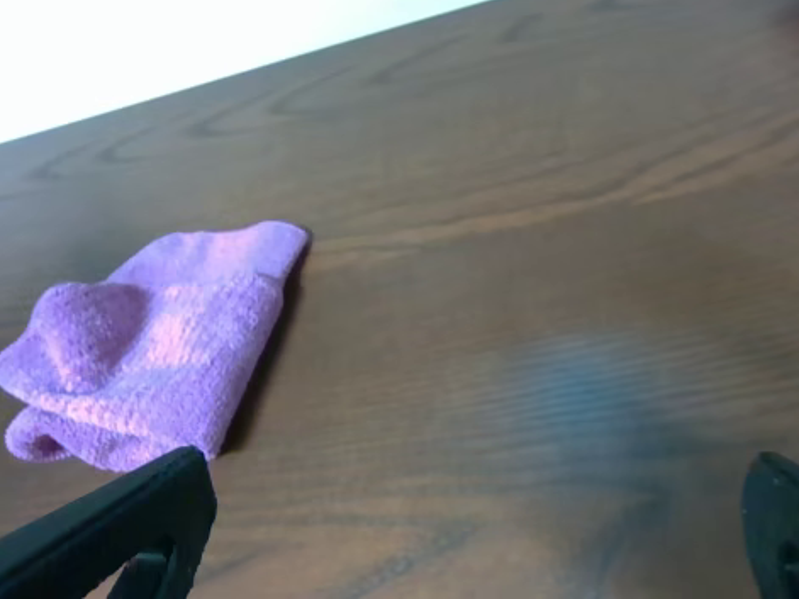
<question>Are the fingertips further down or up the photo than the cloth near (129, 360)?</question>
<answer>Down.</answer>
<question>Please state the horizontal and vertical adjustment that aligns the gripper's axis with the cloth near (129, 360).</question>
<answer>8.0 inches left / 4.0 inches down.</answer>
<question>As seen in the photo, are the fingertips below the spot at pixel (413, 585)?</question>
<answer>No.</answer>
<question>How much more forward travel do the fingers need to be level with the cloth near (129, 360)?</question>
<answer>8.1 inches.</answer>
